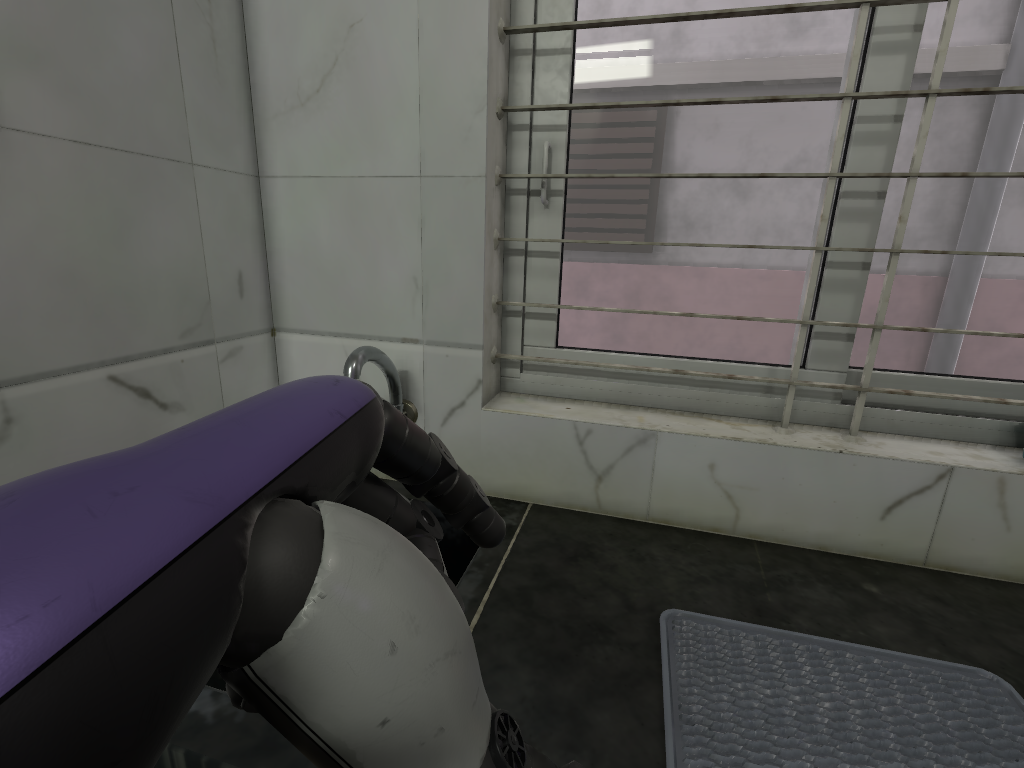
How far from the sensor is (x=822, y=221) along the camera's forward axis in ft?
2.56

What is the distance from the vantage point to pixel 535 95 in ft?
2.95

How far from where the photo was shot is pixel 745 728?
0.52 m

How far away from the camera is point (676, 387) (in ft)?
3.16

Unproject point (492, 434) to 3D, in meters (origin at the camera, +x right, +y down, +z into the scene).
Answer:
(-0.038, 0.098, 0.957)

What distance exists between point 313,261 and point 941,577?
3.995ft

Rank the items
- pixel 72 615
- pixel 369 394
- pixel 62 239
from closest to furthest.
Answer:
pixel 72 615
pixel 369 394
pixel 62 239

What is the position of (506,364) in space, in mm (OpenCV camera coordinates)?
(-12, -41, 1041)

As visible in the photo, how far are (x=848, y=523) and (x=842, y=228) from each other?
494 millimetres

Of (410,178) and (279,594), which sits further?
(410,178)

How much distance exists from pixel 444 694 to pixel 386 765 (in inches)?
0.76

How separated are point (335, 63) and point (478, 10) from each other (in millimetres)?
269

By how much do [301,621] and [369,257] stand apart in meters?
0.90

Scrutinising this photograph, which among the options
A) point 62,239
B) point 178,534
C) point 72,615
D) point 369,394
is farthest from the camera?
point 62,239

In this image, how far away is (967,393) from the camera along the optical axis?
870 millimetres

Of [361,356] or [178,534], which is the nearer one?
[178,534]

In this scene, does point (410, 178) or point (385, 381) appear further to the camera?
point (385, 381)

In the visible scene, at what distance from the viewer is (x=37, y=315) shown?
62.7cm

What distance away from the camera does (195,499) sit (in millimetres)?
101

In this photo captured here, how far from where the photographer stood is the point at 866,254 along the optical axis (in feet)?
2.71

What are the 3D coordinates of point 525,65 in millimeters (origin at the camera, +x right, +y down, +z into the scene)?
(24, -574, 889)

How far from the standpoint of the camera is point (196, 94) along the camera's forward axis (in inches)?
31.82

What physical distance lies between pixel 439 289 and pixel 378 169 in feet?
0.78
